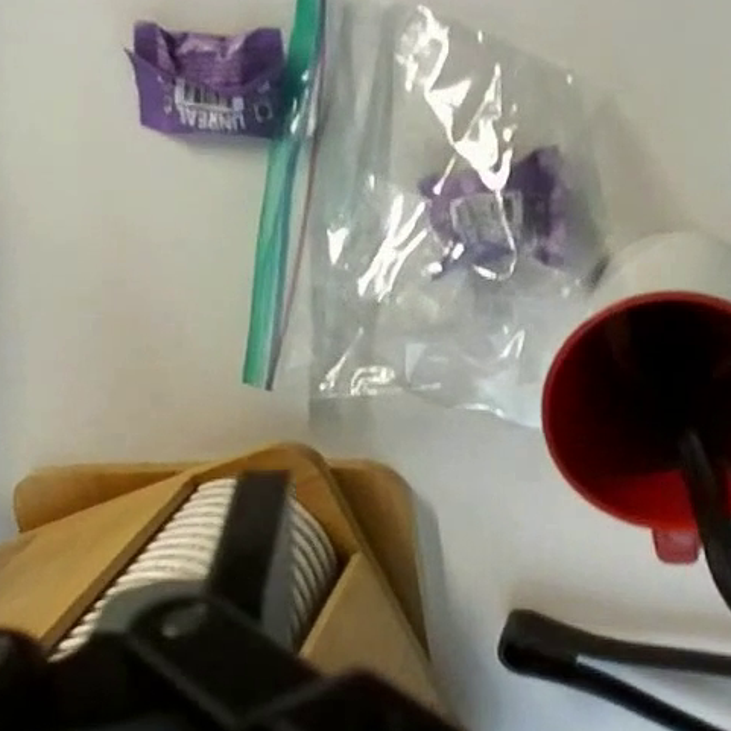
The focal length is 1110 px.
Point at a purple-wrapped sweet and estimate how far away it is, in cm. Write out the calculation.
Position in the image: (210, 75)
Edges: (204, 132), (208, 35)
Apparent span = sqrt((208 - 204)**2 + (132 - 35)**2) = 97 px
True span ~ 4.0 cm
Distance from the camera = focal length * true span / apparent span = 1110 * 4.0 / 97 = 45.8 cm
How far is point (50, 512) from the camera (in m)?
0.59
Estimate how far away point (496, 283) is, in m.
0.49
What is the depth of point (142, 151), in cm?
51.2
